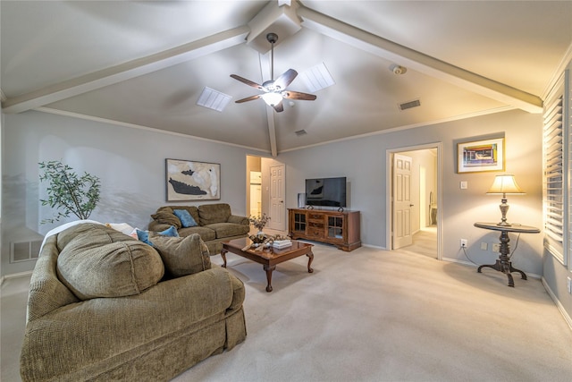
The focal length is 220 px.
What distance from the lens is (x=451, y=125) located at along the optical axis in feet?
12.2

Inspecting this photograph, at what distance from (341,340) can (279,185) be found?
5.10 metres

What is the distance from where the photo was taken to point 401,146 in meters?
4.29

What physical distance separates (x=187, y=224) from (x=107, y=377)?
3.30 m

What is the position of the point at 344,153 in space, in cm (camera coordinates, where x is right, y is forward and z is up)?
(134, 514, 86)

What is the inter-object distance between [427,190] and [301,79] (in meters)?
5.96

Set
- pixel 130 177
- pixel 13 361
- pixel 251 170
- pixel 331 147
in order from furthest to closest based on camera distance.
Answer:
pixel 251 170 → pixel 331 147 → pixel 130 177 → pixel 13 361

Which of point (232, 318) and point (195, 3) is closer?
point (232, 318)

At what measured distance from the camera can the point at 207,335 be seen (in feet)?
5.25

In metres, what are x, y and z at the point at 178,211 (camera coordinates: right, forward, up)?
(-2.14, 4.44, -0.41)

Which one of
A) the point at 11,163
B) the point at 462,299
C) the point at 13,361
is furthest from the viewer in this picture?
the point at 11,163

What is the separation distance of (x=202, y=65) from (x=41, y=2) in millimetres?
1735

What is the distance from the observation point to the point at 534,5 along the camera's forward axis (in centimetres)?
166

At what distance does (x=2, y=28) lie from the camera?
1971 mm

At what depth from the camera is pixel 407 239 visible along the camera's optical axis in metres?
4.84

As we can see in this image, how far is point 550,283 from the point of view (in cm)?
257

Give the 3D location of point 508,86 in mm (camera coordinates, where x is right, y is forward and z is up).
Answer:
(2735, 2758, 1288)

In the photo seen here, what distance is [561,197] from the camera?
2324 millimetres

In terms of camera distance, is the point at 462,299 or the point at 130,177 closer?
the point at 462,299

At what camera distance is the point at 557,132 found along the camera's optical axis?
2410 mm

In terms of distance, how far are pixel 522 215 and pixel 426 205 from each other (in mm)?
4344

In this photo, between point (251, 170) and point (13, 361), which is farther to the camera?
point (251, 170)

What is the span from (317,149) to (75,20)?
455 cm
